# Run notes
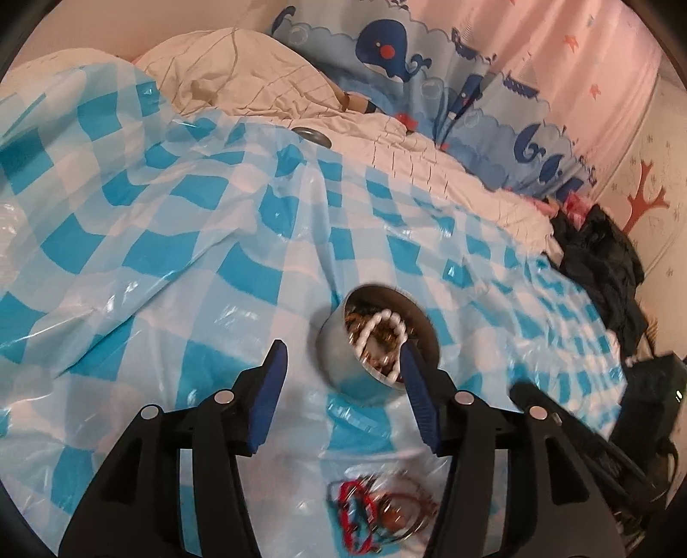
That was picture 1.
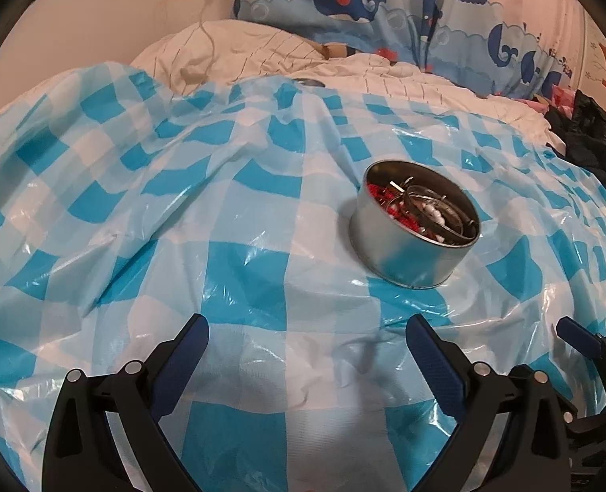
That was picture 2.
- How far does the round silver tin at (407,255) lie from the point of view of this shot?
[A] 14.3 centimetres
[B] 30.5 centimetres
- A
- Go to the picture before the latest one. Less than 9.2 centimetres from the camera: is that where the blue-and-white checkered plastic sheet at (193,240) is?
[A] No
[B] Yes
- A
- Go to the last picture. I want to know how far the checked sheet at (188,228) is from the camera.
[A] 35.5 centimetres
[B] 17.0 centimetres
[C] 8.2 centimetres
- B
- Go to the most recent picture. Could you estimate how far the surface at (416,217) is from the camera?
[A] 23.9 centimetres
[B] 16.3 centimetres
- B
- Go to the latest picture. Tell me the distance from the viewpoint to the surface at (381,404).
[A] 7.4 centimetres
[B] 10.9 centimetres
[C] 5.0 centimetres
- B
